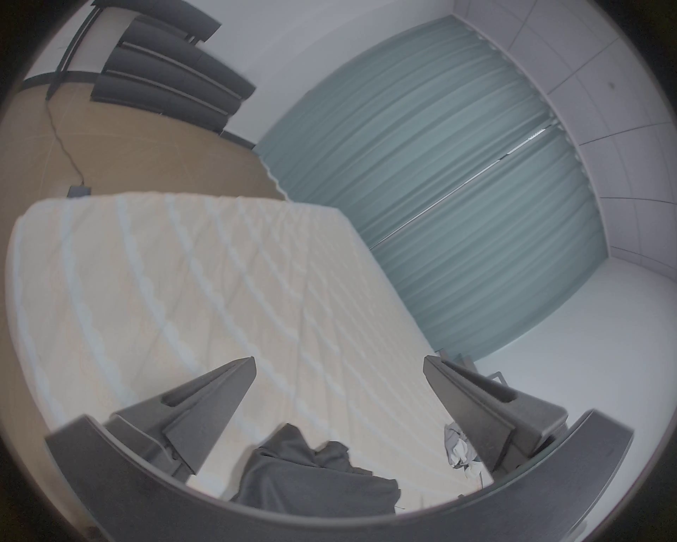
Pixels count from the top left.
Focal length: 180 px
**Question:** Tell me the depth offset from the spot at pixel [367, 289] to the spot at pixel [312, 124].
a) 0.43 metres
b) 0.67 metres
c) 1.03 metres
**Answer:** b)

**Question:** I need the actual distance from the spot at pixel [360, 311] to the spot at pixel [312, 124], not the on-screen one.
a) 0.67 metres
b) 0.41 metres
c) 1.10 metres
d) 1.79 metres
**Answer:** d)

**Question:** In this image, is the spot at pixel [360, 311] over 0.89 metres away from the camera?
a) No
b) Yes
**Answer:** a)

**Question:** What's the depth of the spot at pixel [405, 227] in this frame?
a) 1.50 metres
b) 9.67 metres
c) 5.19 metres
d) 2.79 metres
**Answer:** a)

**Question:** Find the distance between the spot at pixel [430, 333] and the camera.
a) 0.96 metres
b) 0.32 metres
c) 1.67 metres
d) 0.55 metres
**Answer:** c)

